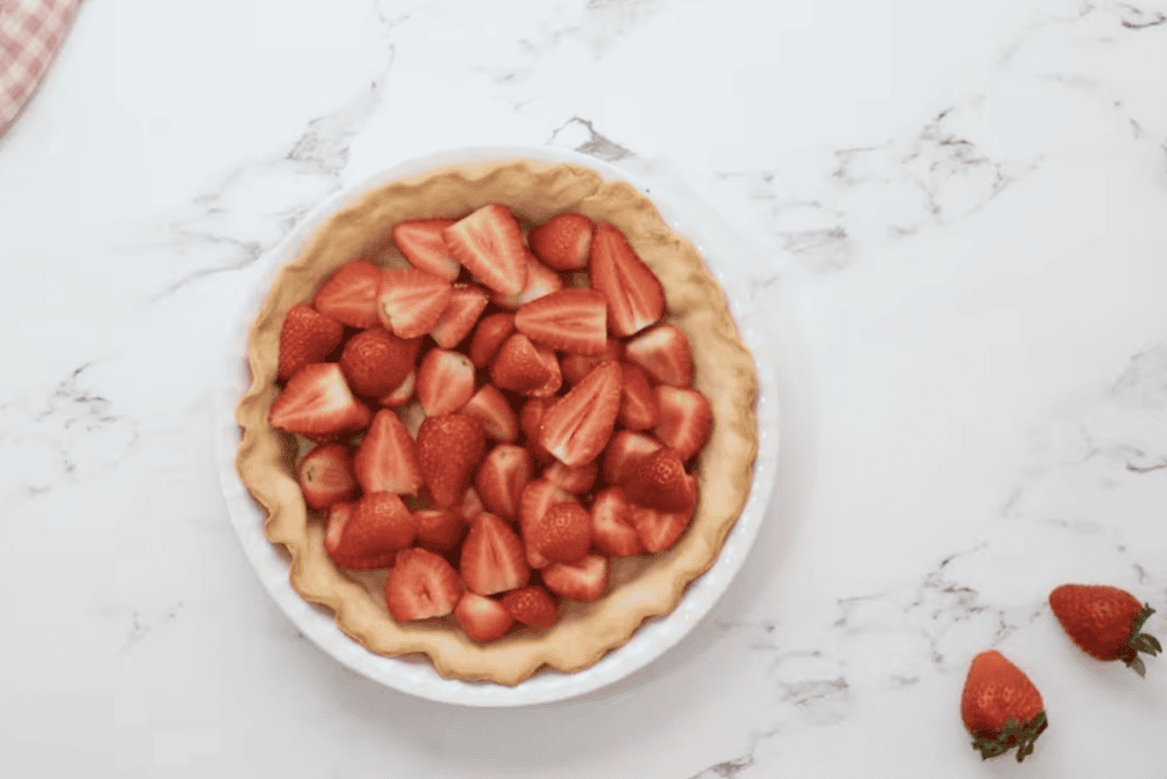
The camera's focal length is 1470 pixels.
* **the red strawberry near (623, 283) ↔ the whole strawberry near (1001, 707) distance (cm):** 26.7
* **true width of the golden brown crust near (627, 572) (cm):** 23.2
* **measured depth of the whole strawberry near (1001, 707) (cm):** 68.8
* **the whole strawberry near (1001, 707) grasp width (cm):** 3.8
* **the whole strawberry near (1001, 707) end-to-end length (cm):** 5.4
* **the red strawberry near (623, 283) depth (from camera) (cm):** 65.6
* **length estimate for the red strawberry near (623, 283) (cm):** 5.0
